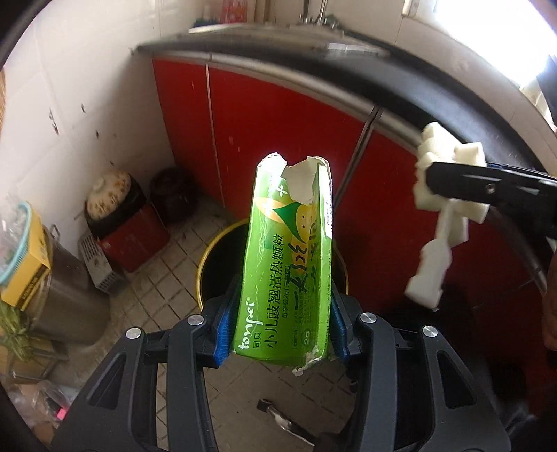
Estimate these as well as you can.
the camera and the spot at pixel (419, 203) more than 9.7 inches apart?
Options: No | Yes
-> No
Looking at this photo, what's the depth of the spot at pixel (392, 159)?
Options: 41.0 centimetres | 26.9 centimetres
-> 26.9 centimetres
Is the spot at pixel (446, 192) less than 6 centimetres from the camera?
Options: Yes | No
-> No
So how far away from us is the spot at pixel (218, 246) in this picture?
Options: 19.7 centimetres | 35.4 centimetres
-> 35.4 centimetres
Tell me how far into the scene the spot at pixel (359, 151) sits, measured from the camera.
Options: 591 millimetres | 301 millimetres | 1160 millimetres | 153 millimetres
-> 301 millimetres
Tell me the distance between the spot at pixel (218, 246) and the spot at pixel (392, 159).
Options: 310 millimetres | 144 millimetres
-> 310 millimetres
